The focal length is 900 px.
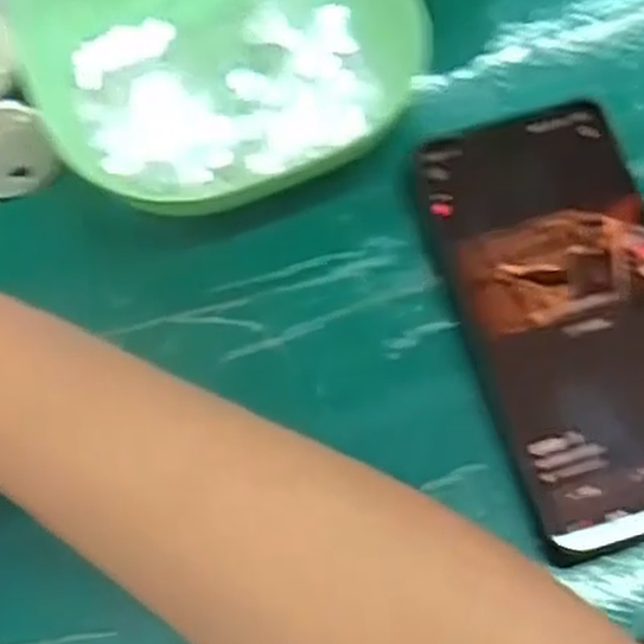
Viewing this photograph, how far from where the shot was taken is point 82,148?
14.03 inches

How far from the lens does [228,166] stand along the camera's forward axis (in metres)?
0.357

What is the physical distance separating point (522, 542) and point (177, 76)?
8.96 inches

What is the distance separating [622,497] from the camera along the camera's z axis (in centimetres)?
28.3

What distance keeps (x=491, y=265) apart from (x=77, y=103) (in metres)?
0.173

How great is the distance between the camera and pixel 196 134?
1.194ft

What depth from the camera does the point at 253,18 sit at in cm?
38.8

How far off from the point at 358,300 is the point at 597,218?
9.0 centimetres

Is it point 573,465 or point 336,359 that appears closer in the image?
point 573,465

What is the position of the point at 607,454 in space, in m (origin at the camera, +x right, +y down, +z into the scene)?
(0.094, 0.044, 0.290)

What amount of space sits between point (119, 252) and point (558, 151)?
16.8 centimetres

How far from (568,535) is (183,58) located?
9.50 inches

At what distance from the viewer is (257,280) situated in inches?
13.45

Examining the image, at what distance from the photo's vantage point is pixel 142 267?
0.346m

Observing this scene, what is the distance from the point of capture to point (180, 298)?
338 mm

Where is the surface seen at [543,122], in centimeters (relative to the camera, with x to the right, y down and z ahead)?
(8.4, -7.3, 34.9)

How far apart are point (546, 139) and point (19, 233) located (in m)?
0.200

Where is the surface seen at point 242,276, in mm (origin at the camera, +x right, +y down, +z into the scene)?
(-29, -15, 342)

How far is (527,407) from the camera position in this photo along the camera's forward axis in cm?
30.0
